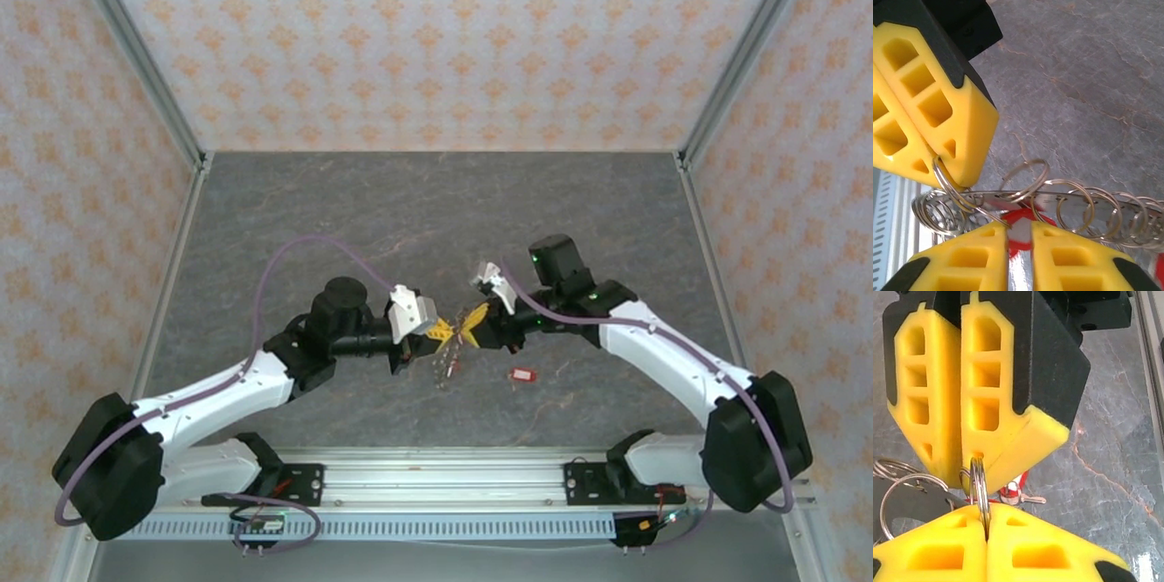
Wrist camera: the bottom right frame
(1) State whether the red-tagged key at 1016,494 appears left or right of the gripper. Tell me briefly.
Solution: For alignment with the red-tagged key at 1016,494, the direction of travel is right.
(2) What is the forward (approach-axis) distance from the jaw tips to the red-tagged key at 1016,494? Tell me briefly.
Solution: The gripper's remaining advance to be level with the red-tagged key at 1016,494 is 6.4 in.
